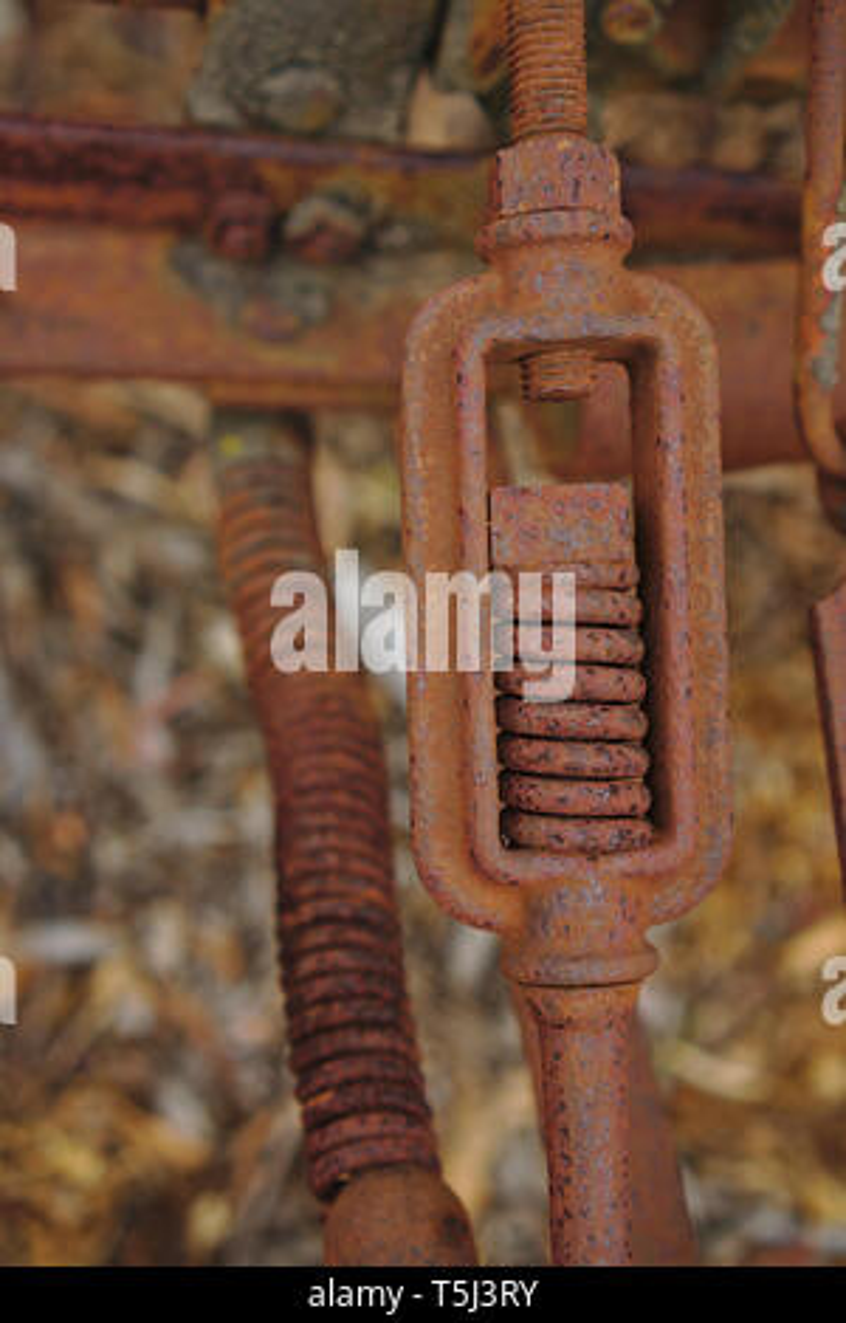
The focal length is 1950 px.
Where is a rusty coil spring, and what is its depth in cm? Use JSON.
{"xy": [325, 842], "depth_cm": 52.4}
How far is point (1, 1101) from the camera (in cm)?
69.1
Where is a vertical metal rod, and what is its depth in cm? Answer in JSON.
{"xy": [587, 1121], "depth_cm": 41.4}
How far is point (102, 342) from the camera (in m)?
0.570
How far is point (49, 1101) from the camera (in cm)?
69.7
